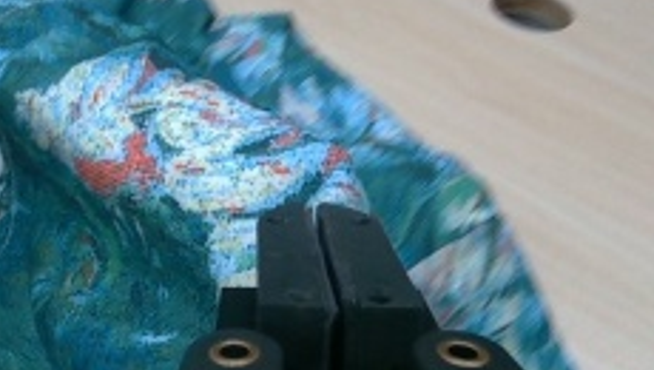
Which is nearer to the camera, would you say: the surface at x=129, y=123 or the surface at x=342, y=81? surface at x=129, y=123
What's the camera's distance to the surface at x=282, y=72? (Unit: centimetres) 32.7
How far is the surface at x=41, y=61 from me, looking through this camera? (Unit: centimetres) 16.0
Can you tell how far the surface at x=186, y=126 is from the camera? (Unit: centimetres) 15.1
Checking: how far is the surface at x=15, y=368 from the surface at x=129, y=123? (Unit: centimetres) 9.5
